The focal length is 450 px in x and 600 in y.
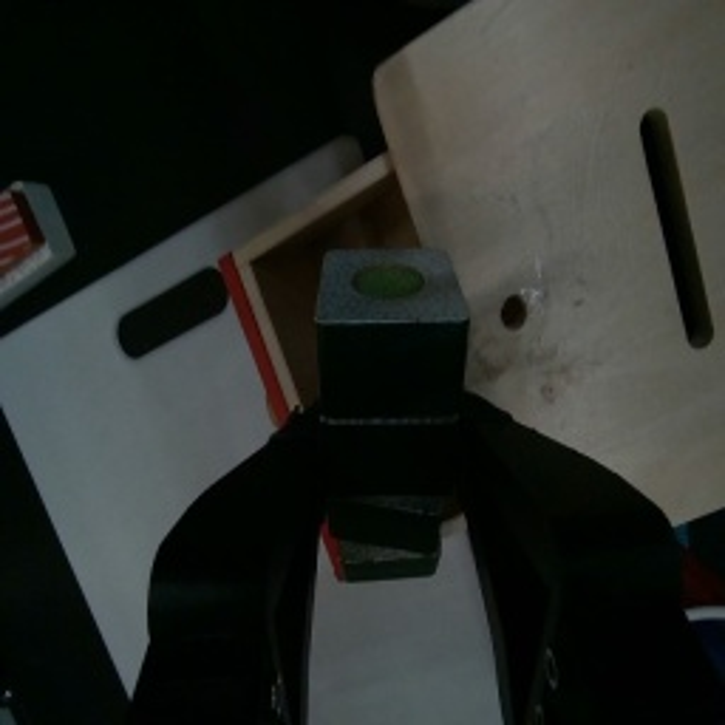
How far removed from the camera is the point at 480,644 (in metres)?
0.27

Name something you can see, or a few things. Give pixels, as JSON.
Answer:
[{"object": "drawer", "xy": [301, 267]}, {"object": "pulled-out tray", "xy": [304, 239]}, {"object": "roll", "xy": [386, 287]}]

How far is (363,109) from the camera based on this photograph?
222 mm

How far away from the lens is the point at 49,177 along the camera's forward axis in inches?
9.56
